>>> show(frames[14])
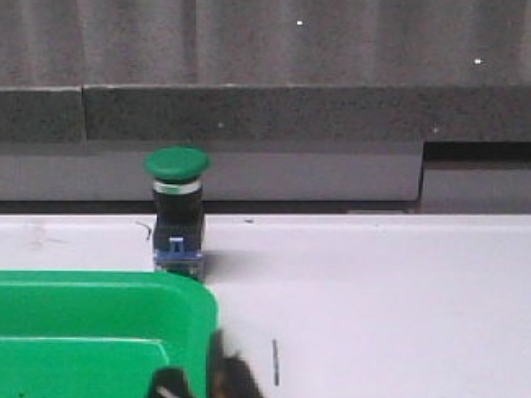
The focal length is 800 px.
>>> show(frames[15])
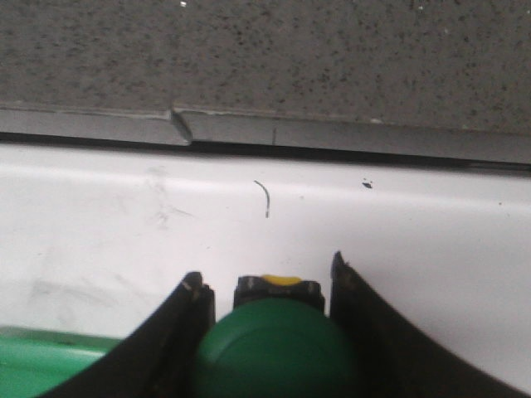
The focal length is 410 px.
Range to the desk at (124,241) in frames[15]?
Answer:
11.0 inches
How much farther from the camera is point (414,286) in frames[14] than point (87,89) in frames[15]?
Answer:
11.1 inches
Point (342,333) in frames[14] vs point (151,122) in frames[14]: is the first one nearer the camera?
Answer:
Yep
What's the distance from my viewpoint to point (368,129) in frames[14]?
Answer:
21.1 inches
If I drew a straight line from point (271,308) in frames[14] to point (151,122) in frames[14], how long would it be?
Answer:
6.1 inches
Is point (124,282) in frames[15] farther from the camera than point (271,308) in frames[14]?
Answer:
Nope
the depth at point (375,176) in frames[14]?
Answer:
22.2 inches
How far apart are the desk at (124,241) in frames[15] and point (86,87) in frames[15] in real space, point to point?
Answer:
4.5 inches
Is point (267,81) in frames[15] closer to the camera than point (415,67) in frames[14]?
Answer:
Yep
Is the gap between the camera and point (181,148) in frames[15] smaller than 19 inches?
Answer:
Yep
